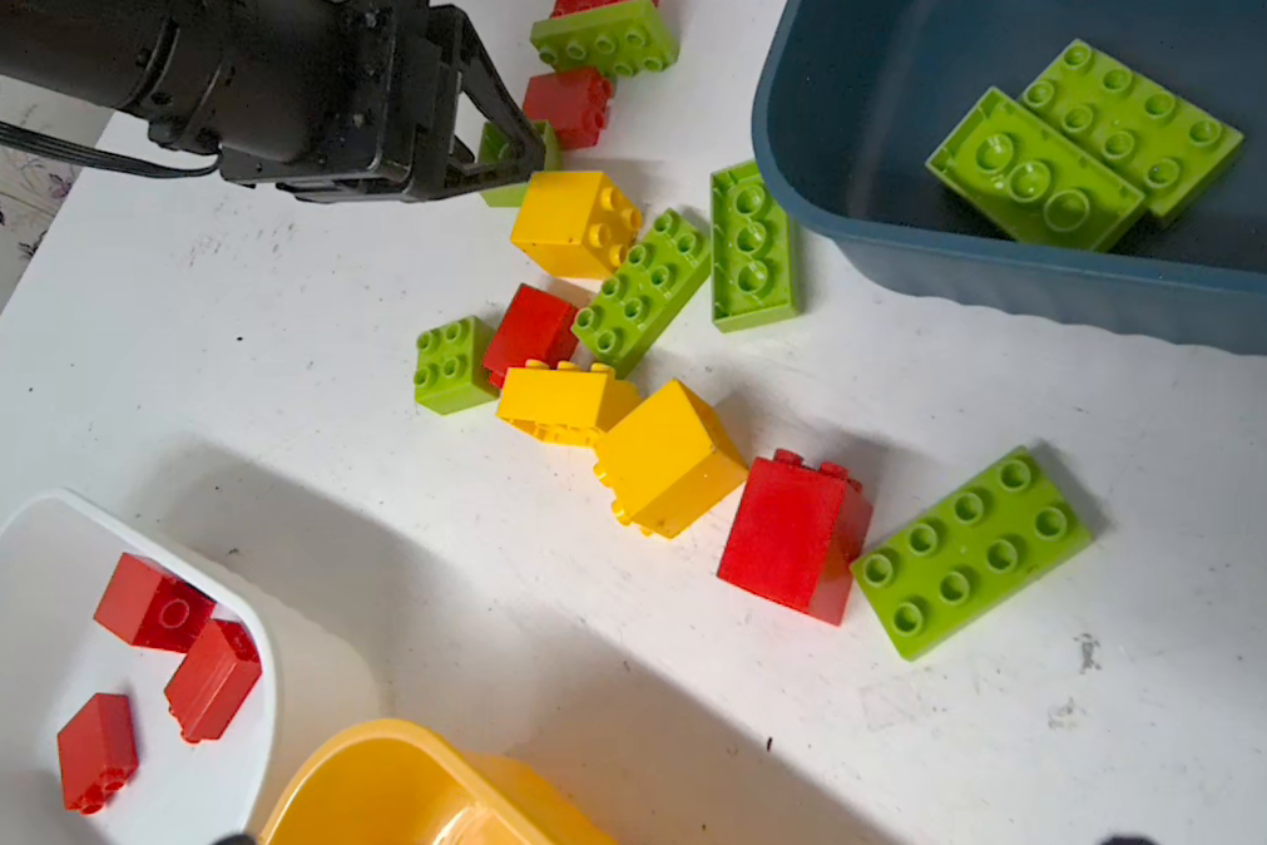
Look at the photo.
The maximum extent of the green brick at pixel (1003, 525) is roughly 6 cm.
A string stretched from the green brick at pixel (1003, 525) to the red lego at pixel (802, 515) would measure 6 cm.
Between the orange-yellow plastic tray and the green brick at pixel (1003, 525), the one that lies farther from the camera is the orange-yellow plastic tray.
